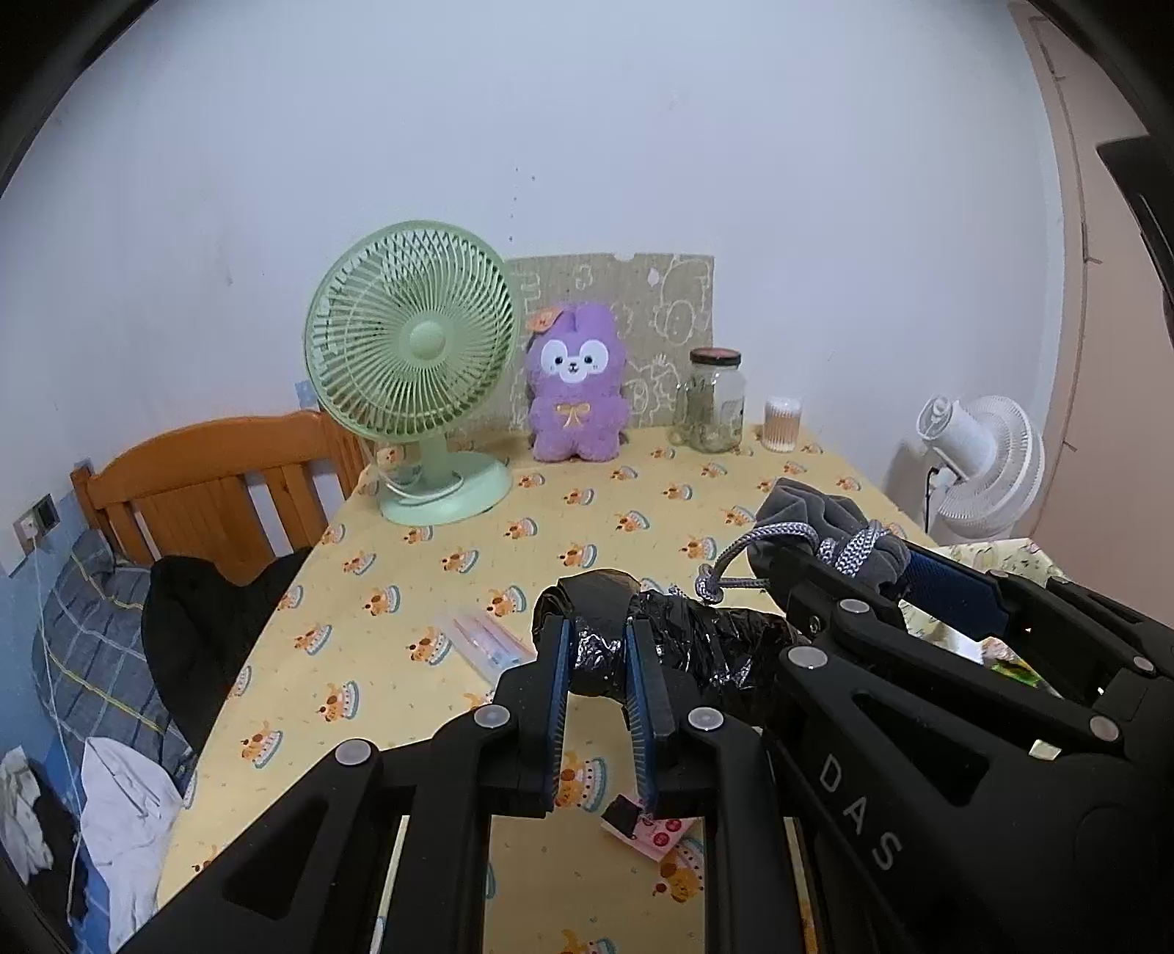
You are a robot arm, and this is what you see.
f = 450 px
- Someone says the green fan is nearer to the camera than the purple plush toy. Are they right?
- Yes.
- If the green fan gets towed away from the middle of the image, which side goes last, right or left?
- Right.
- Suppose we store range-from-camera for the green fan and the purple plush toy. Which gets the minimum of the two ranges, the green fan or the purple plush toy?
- The green fan.
